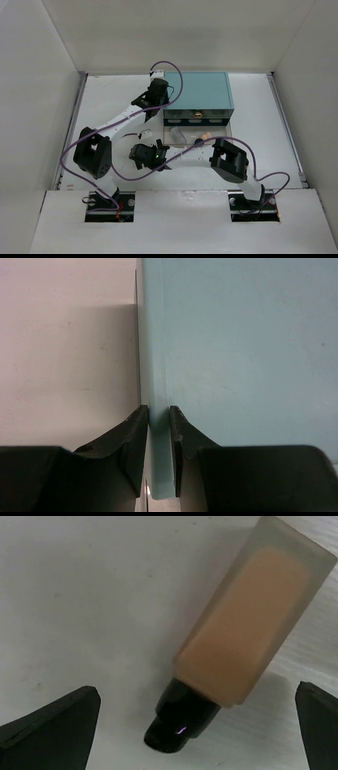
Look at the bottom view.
the tan tube at (248, 621) lateral displacement relative to the gripper = 0.8 inches right
the tan tube at (248, 621) offset from the gripper tips along pointing direction = 0.3 inches
